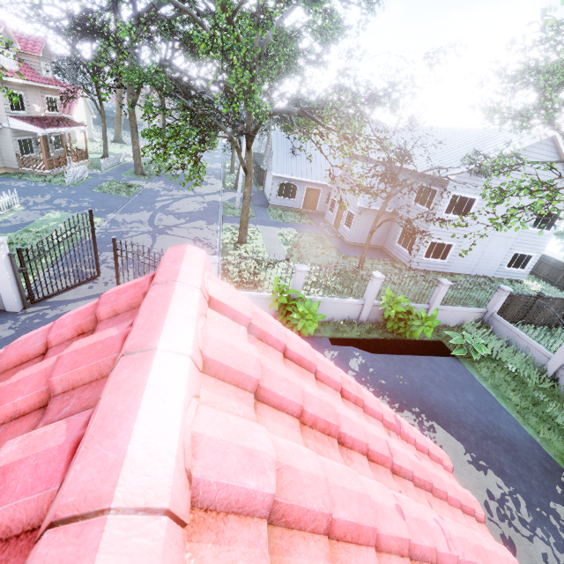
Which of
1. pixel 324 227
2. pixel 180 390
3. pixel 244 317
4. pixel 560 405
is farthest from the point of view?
pixel 324 227

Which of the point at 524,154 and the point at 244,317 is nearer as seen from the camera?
the point at 244,317

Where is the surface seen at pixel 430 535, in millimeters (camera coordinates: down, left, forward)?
(1637, -960, 1822)

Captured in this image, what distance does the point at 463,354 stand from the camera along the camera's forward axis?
1161 centimetres

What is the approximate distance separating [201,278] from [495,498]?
946cm

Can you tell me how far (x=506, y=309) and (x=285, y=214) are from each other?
17.5 metres

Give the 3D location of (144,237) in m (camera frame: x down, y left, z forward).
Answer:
(-2.59, 7.96, 16.39)

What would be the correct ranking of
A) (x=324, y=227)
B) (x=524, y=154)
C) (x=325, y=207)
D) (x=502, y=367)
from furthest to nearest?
(x=325, y=207) → (x=324, y=227) → (x=524, y=154) → (x=502, y=367)

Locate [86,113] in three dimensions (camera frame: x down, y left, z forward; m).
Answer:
(-23.56, 27.25, 39.38)

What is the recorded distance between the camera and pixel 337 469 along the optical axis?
1.53 metres

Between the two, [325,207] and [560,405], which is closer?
[560,405]

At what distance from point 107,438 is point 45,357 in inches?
50.1

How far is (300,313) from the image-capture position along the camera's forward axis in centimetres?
953

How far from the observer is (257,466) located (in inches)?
43.1

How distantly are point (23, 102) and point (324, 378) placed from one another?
31080 mm

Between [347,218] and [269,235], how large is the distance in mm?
6443

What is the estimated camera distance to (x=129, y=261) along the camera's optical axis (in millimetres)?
13680

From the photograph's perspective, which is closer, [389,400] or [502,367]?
[389,400]

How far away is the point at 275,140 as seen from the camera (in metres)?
26.5

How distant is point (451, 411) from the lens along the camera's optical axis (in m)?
9.20

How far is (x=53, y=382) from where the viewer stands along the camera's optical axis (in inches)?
51.1

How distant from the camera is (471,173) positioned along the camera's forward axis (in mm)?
16000

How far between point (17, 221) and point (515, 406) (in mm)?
23847
